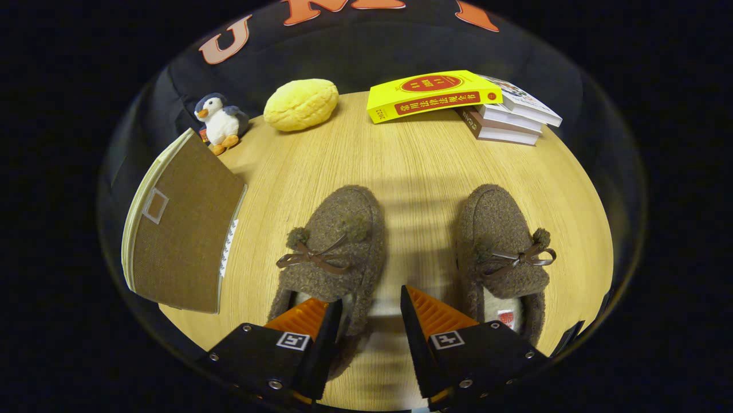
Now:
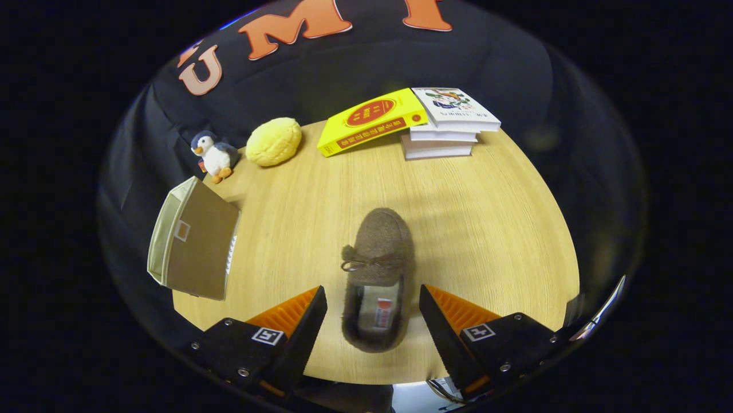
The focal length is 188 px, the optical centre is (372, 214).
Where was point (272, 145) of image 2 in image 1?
[304, 102]
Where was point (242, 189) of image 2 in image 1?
[251, 159]
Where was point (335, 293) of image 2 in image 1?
hidden
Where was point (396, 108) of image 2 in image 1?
[466, 83]
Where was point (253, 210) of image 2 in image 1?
[267, 184]
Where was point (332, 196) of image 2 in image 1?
[394, 169]
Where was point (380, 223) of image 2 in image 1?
[504, 204]
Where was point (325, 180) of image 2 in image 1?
[379, 149]
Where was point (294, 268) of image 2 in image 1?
hidden
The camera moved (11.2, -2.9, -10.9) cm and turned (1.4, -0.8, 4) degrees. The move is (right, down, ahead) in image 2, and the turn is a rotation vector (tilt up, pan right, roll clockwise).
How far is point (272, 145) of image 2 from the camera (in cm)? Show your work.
In image 1: (304, 102)
Lens distortion: too large to triangulate
Depth ≈ 40.8 cm
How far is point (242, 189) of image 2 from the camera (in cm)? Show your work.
In image 1: (251, 159)
Lens distortion: too large to triangulate
Depth ≈ 46.6 cm
